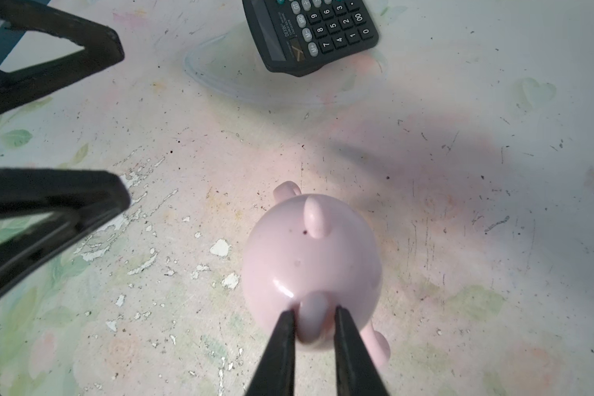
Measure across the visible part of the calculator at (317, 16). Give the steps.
Real span ≈ 14.8 cm
Edge pixels: (253, 40), (363, 1)
Span in pixels = sqrt((363 - 253)^2 + (40 - 1)^2) = 117 px
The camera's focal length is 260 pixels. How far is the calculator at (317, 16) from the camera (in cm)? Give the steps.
Depth = focal length * real span / span in pixels = 260 * 14.8 / 117 = 32.9 cm
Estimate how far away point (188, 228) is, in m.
0.305
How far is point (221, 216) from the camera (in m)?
0.303
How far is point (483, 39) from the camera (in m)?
0.317
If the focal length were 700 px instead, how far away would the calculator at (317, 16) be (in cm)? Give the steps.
Depth = focal length * real span / span in pixels = 700 * 14.8 / 117 = 88.5 cm
